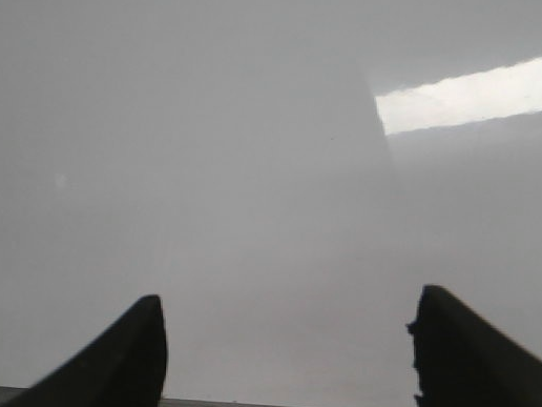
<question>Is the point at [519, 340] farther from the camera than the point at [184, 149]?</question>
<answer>no</answer>
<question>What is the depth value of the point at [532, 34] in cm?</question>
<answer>About 26.7 cm.</answer>
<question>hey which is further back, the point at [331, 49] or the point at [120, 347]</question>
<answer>Farther: the point at [331, 49]</answer>
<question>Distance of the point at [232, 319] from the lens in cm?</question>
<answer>Somewhere near 30.7 cm.</answer>
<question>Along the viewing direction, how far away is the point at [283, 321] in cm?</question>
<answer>Around 29.4 cm.</answer>
